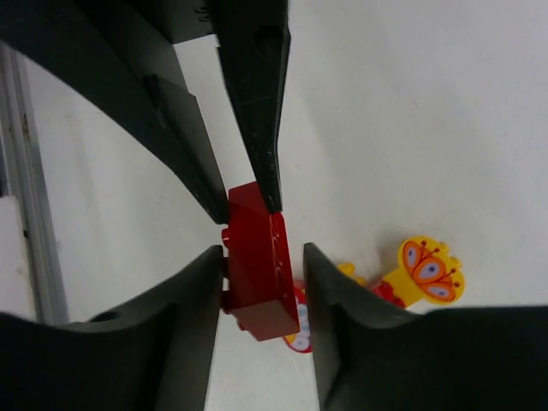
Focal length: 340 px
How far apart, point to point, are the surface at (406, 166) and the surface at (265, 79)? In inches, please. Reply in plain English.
Measured in 3D, the distance from the surface at (406, 166) to the surface at (265, 79) is 11.5 inches.
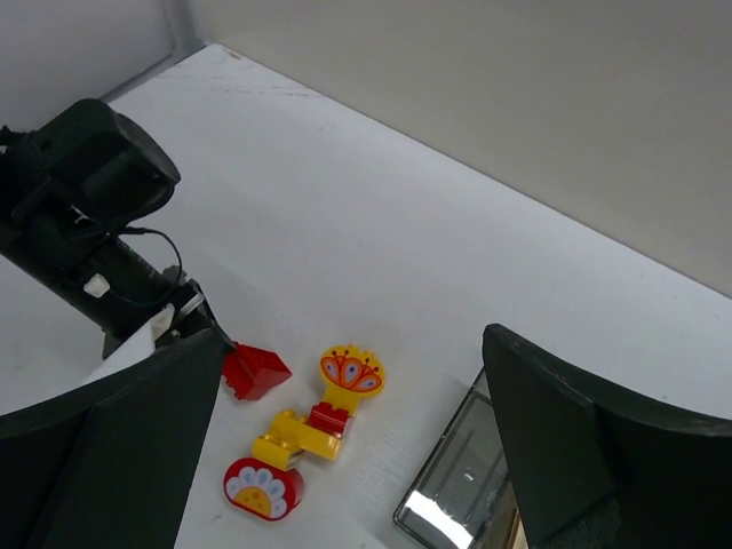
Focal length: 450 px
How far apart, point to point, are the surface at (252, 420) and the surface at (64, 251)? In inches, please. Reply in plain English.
Measured in 3D, the distance from the surface at (252, 420) to the surface at (64, 251) is 8.9 inches.
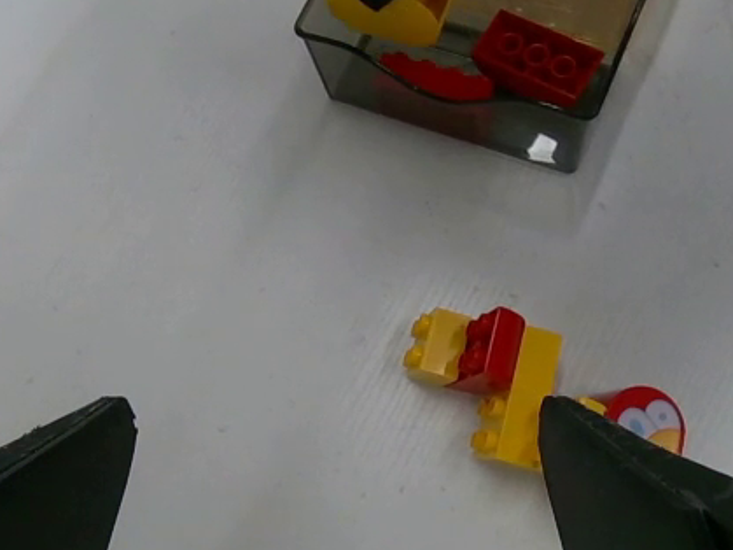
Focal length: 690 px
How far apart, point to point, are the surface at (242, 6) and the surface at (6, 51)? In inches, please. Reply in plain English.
Measured in 3D, the distance from the surface at (242, 6) to the surface at (6, 51) is 6.6 inches.
